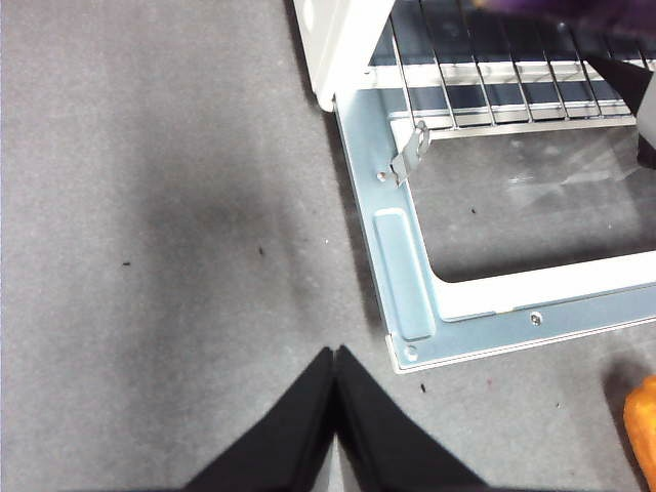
Operator: Going by depth from the camera, is the grey table at (154, 204) the nearer one relative to pixel (345, 411)? Format: JSON
Robot: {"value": false}
Operator: What's the camera depth reading for pixel (367, 234) (cm)? Format: JSON
Robot: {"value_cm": 25.3}
Operator: depth of pixel (456, 99)
Give it in cm. Format: JSON
Robot: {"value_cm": 29.9}
Operator: What's the camera's distance to pixel (153, 246) (cm)? Format: JSON
Robot: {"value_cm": 26.7}
Operator: Has pixel (63, 327) got more than 19 centimeters of space between it and the camera? Format: JSON
Robot: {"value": true}
Operator: Let me know the depth of pixel (215, 334). Give it in cm. Format: JSON
Robot: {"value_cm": 25.9}
Operator: How far off is pixel (264, 316) from whoever took this picture (cm)? Format: JSON
Robot: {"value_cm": 26.8}
